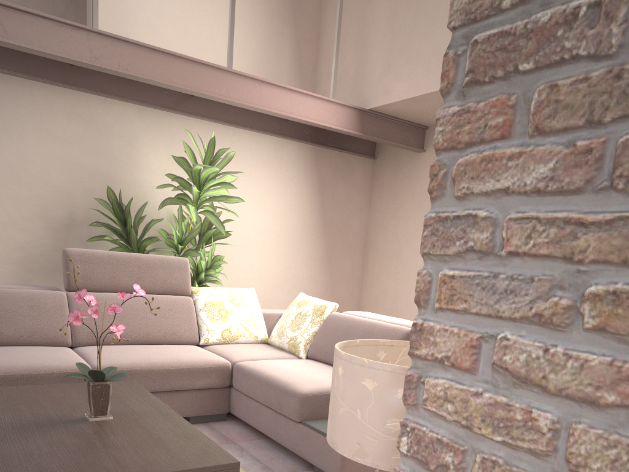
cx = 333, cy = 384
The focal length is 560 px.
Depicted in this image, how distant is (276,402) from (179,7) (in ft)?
11.3

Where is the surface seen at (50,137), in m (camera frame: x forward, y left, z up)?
(3.94, 2.00, 1.74)

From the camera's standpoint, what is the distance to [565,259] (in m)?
0.65

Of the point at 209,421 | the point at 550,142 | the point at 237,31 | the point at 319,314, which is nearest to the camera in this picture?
the point at 550,142

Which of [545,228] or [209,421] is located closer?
[545,228]

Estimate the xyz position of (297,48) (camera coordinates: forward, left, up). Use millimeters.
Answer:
(4920, 316, 2967)

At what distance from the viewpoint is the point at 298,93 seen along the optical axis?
13.7 feet

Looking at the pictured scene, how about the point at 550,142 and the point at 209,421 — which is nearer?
the point at 550,142

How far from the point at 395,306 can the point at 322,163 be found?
4.91 ft

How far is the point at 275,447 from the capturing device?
3037mm

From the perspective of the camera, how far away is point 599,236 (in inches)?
24.1

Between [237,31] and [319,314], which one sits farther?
[237,31]

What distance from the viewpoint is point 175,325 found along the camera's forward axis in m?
3.64

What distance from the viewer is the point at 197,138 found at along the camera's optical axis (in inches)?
178

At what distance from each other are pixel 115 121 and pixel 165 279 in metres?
1.44

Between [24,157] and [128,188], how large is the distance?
0.71 m

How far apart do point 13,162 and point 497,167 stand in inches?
163

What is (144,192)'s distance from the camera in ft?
14.3

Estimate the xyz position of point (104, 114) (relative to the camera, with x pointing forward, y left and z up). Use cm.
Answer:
(409, 168, 199)

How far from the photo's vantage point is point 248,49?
468 centimetres

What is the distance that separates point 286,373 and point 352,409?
76.9 inches

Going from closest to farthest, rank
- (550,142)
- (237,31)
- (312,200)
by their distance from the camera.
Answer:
1. (550,142)
2. (237,31)
3. (312,200)

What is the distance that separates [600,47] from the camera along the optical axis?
60 cm
